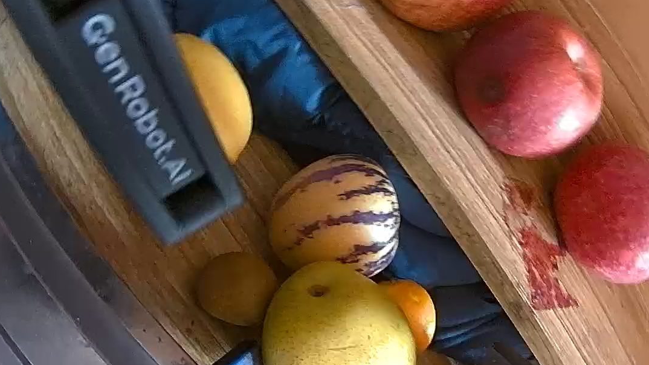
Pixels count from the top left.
How wide is the striped melon, for grasping purposes? Give it in metres. Answer in JSON.
Answer:
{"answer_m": 0.049}
